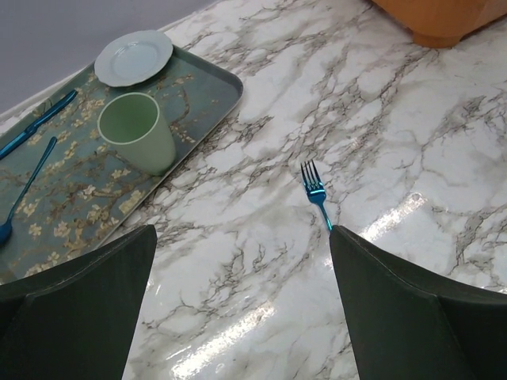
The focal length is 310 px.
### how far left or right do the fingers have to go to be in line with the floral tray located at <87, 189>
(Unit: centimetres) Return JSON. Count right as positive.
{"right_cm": -24.8}

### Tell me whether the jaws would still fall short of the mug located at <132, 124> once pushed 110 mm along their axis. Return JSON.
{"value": true}

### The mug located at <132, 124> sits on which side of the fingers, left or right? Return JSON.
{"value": "left"}

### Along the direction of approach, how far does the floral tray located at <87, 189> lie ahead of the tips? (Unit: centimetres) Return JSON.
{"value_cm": 22.3}

